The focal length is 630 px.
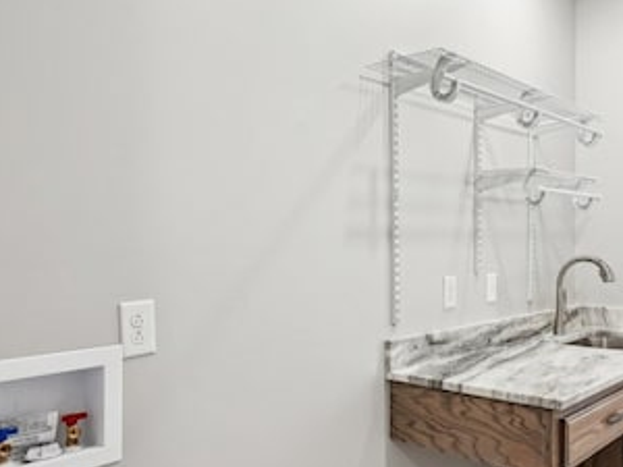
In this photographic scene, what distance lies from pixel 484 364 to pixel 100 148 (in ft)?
4.43

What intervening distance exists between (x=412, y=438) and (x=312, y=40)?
1261 millimetres

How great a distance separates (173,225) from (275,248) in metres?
0.30

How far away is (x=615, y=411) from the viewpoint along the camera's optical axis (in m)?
1.82

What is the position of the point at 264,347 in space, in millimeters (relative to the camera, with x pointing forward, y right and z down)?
(1699, -112, 305)

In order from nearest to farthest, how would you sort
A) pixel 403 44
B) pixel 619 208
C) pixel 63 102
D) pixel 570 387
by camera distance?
1. pixel 63 102
2. pixel 570 387
3. pixel 403 44
4. pixel 619 208

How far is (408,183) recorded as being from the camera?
209cm

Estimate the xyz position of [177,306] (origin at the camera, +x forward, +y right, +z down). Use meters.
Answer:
(1.54, -0.30, 0.17)

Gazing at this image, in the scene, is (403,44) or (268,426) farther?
(403,44)

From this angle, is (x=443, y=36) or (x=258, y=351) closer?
(x=258, y=351)

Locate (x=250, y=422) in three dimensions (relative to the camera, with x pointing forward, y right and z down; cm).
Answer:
(166, -15, 49)

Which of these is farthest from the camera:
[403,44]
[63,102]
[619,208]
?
[619,208]

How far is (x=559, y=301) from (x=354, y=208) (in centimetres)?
125

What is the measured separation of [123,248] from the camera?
146 centimetres

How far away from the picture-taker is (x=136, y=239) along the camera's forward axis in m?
1.47

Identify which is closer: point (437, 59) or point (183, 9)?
point (183, 9)

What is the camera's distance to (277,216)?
1.73 m

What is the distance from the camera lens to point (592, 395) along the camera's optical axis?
169cm

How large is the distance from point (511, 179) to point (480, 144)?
0.22 m

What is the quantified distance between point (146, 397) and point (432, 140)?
50.2 inches

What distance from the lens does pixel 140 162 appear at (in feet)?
4.87

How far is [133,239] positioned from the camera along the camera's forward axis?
1.47m

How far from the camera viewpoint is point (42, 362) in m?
1.33
